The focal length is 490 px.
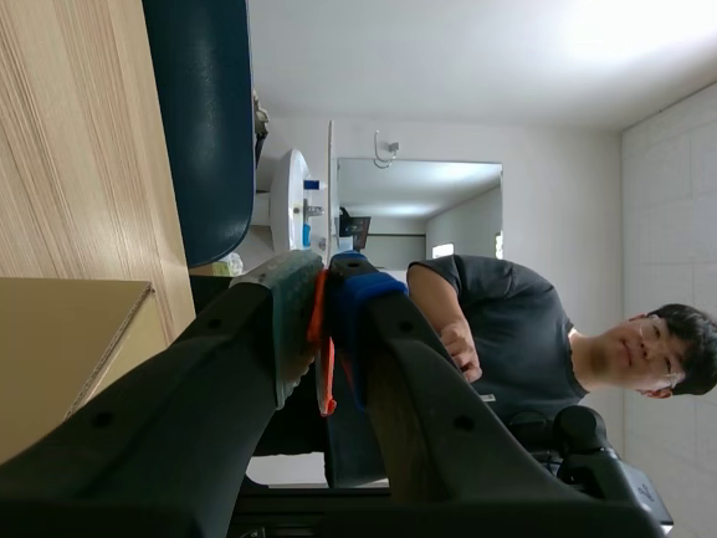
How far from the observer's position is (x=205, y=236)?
59.1 cm

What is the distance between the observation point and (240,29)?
20.55 inches

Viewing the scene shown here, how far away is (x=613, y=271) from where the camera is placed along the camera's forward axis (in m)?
2.73

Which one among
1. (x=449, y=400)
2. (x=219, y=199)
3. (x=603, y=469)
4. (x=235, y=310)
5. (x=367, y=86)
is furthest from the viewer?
(x=367, y=86)

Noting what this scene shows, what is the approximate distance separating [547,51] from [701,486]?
6.656 feet

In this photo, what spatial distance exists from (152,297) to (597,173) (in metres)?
2.98

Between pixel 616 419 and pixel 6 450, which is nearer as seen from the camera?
pixel 6 450

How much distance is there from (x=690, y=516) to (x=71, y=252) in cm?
280.3

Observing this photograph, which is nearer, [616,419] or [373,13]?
[373,13]

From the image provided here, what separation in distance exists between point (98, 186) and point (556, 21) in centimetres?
177.4

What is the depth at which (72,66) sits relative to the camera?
1.029 feet

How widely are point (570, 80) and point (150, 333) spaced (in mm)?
2349

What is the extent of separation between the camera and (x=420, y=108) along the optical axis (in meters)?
2.54

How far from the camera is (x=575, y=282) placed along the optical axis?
2.73m

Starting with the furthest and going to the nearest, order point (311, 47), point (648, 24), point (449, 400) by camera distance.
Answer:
1. point (311, 47)
2. point (648, 24)
3. point (449, 400)

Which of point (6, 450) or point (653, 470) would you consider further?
point (653, 470)

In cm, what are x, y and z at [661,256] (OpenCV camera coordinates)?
(153.9, -6.3, 240.6)

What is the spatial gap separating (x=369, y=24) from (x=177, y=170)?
4.744ft

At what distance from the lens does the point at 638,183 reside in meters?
2.59

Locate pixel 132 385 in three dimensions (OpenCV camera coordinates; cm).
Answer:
(-3.2, 1.7, 7.0)

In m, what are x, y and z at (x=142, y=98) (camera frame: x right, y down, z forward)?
(-0.190, -0.150, 0.426)

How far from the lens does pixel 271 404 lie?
104mm

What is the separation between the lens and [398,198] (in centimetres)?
328.7
